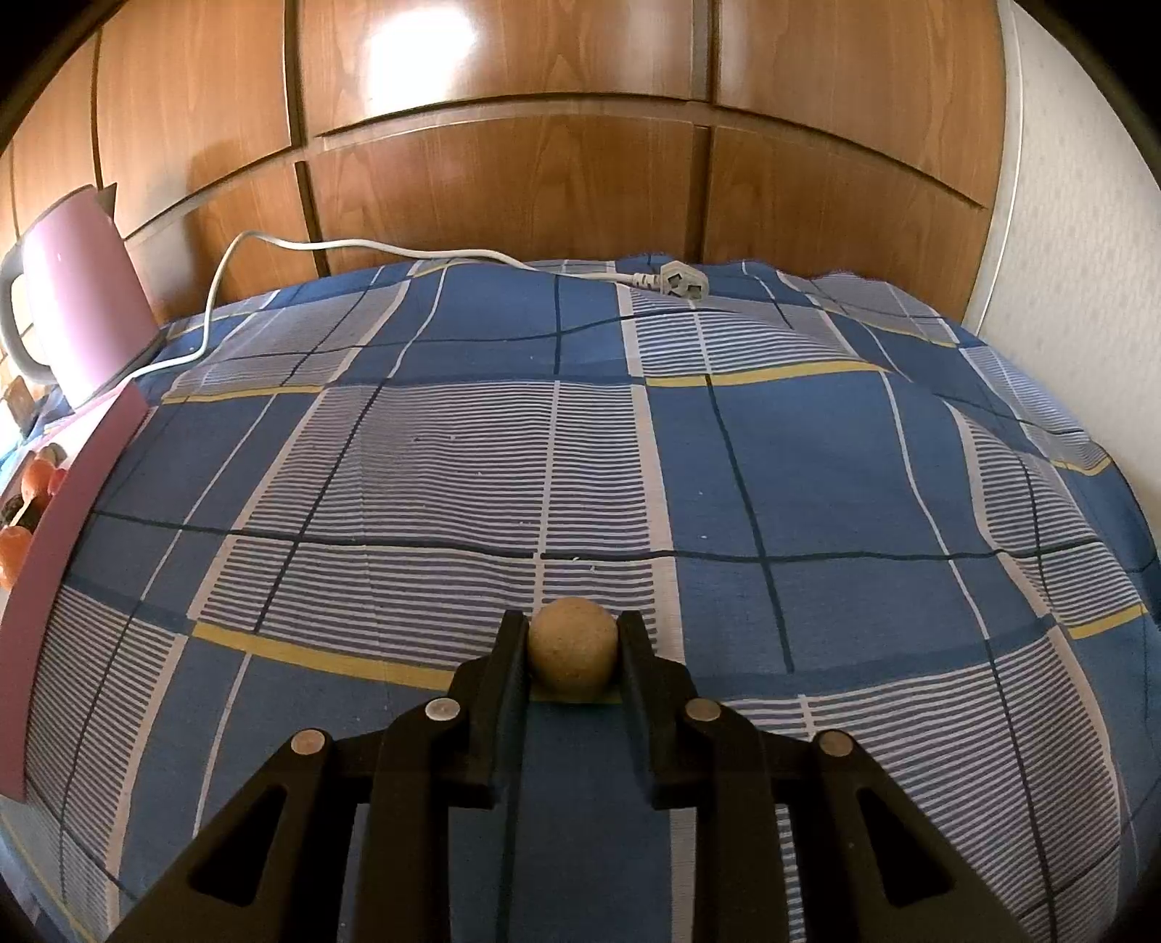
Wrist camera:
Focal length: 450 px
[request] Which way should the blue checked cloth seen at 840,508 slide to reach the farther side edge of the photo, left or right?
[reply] Left.
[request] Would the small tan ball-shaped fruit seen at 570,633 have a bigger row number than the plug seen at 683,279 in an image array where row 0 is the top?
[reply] Yes.
